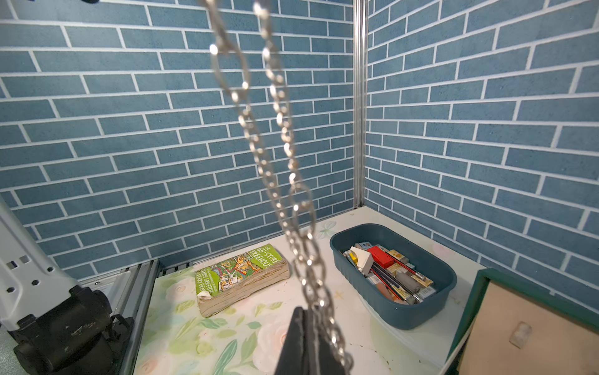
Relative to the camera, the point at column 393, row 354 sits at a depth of 336 millimetres.
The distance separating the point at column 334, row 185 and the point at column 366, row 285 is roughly 464 millimetres.
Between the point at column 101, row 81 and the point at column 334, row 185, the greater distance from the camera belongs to the point at column 334, row 185.
